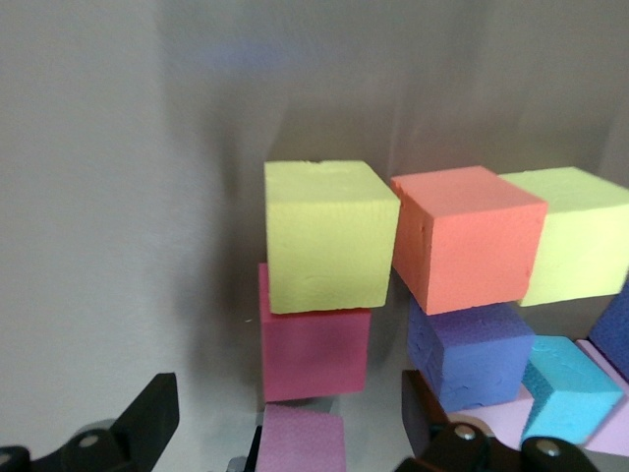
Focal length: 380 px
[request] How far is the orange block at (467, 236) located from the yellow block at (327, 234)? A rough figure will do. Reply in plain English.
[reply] The distance from the orange block at (467, 236) to the yellow block at (327, 234) is 7 centimetres.
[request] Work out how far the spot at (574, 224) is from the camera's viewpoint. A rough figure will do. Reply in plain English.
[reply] Looking through the camera, the spot at (574, 224) is about 19 centimetres away.
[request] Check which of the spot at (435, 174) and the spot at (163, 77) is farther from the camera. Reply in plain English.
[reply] From the camera's viewpoint, the farther of the spot at (435, 174) and the spot at (163, 77) is the spot at (435, 174).
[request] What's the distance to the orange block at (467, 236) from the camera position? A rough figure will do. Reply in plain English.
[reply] In this image, the depth of the orange block at (467, 236) is roughly 18 centimetres.
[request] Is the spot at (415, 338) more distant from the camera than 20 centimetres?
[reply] yes
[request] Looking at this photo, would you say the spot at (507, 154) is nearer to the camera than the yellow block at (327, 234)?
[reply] no
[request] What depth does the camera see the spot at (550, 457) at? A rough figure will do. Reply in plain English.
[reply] Measured from the camera, the spot at (550, 457) is 9 centimetres away.
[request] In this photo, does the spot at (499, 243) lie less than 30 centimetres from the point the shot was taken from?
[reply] yes
